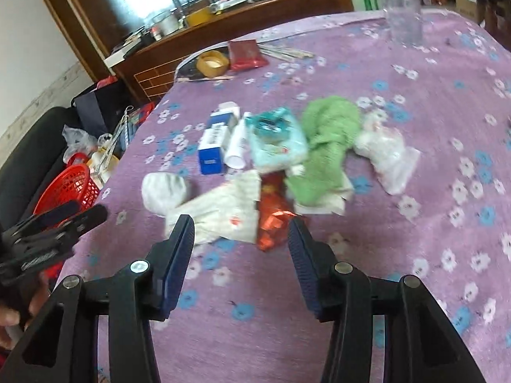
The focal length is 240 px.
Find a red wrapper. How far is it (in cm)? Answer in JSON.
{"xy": [271, 221], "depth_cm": 20.5}
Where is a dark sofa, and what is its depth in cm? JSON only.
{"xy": [49, 143], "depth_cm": 101.9}
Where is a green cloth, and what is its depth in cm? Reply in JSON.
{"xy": [326, 146], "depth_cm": 20.8}
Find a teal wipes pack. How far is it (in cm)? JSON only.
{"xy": [275, 139], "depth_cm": 23.3}
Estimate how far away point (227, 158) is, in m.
0.296
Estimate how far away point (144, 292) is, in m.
0.065
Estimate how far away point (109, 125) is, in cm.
117.2
